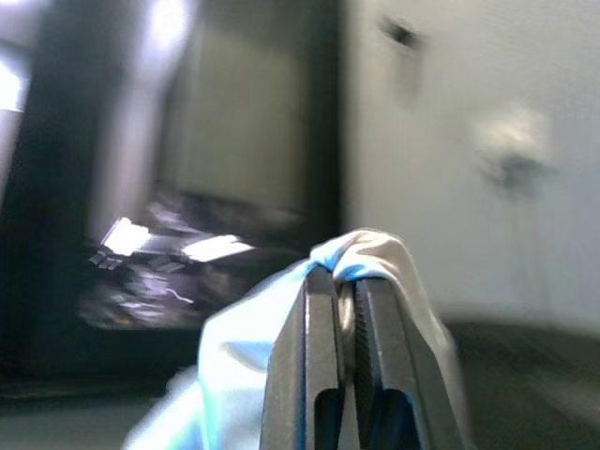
From the viewpoint of this photo, the spot at (x=368, y=93) is 33 in away.
From the viewpoint of this photo, the spot at (x=322, y=312) is 3 in away.
From the viewpoint of this photo, the spot at (x=350, y=56) is 35 in away.
